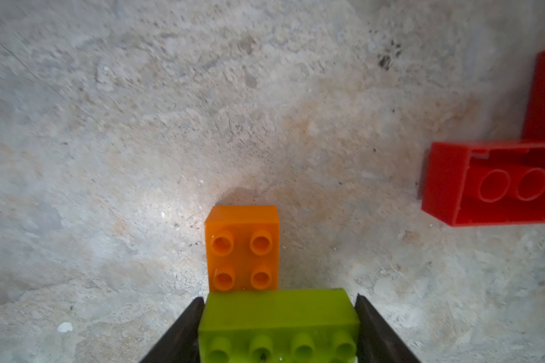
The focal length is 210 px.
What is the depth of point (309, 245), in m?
0.116
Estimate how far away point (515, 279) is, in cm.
12.6
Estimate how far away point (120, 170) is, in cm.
10.4
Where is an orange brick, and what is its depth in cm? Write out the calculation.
Position in the image: (242, 246)
Endpoints: (206, 248), (278, 248)
Apparent span = 278 − 206 = 72 px
Actual span ≈ 3.0 cm
Depth = focal length × actual span ÷ apparent span = 210 × 3.0 ÷ 72 = 8.8 cm
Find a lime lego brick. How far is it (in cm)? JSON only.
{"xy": [277, 325], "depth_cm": 7.6}
